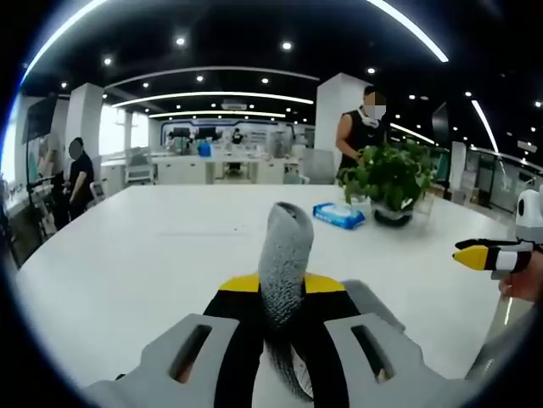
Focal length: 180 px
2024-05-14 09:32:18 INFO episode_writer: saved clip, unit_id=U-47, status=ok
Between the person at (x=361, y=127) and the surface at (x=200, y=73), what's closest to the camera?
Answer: The person at (x=361, y=127)
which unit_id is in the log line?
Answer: U-47
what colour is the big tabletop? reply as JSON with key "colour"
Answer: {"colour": "white"}
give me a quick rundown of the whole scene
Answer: A gripper is holding a grey piece of fabric over a large white table in an open-plan office. A leafy plant and a blue and white packet sit on the table, and another yellow-tipped gripper is at the right edge. People and desks are visible in the background under a dark ceiling with strip lights.
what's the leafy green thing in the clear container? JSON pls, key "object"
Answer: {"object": "potted plant"}
